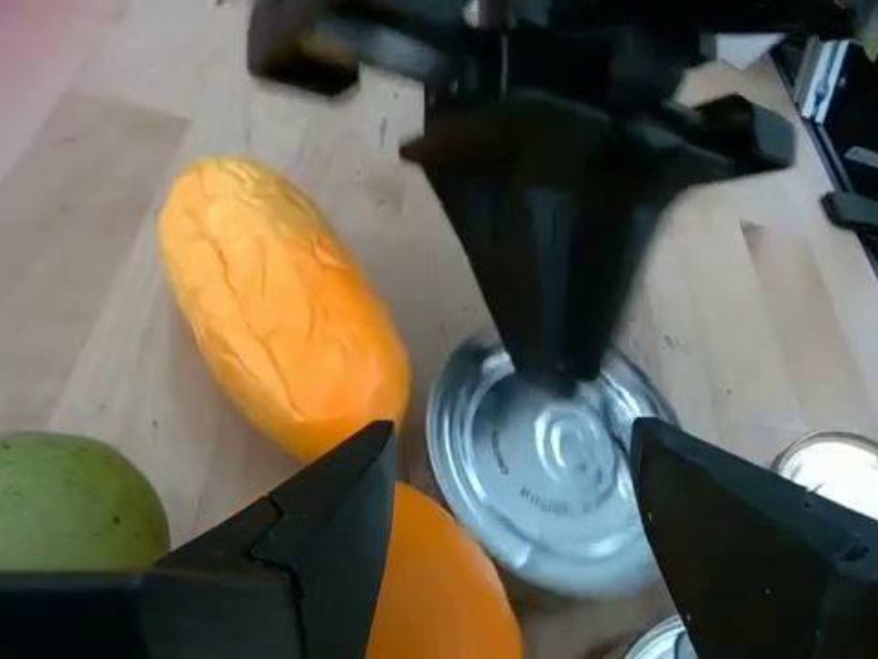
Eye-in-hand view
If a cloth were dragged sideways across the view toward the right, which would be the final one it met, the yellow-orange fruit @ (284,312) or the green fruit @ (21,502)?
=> The yellow-orange fruit.
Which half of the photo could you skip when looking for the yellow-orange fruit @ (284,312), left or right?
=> Right.
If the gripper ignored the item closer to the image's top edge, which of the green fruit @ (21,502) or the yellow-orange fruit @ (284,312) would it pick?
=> The green fruit.
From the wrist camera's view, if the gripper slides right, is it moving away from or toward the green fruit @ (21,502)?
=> Away from.
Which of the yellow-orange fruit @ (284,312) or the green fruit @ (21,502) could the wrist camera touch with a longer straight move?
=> The yellow-orange fruit.
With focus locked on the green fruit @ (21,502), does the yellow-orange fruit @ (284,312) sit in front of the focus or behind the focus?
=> Behind the focus.
